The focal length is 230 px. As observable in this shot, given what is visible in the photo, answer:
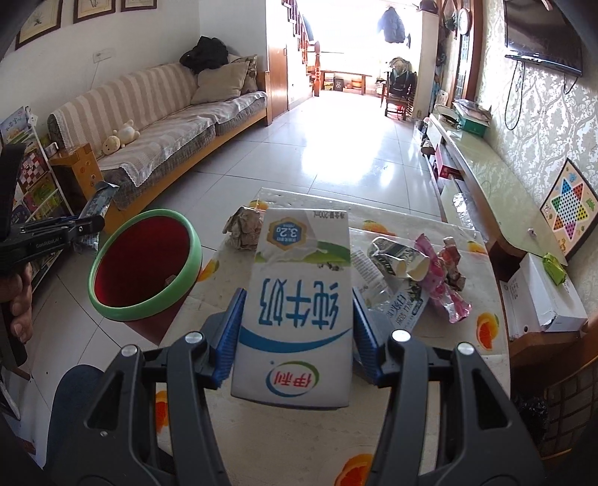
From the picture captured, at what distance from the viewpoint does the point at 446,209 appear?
0.978m

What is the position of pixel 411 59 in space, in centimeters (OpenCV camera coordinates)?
(154.1, -236.0, 214.2)

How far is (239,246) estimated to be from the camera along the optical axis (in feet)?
1.187

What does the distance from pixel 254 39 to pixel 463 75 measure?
6.398ft

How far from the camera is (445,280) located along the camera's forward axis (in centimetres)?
28.6

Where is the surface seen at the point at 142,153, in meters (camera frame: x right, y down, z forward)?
(-0.754, -0.390, 0.879)

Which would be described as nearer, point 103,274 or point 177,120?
point 103,274

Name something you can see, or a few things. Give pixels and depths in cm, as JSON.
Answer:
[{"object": "tabletop", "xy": [482, 299], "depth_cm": 28.8}, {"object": "milk carton", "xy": [297, 299], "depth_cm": 10.2}]

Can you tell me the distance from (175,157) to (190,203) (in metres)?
0.280

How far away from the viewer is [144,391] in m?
0.052

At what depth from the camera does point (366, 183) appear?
1.346 m

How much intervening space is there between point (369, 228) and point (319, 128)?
1959 millimetres

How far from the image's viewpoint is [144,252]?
0.431 m

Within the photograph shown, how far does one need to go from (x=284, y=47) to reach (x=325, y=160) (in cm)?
167.0

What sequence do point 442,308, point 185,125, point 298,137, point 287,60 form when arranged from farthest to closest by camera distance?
point 287,60 > point 298,137 > point 185,125 > point 442,308

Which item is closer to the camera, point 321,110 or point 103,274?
point 103,274

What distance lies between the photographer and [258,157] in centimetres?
158.9

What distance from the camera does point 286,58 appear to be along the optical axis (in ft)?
6.871
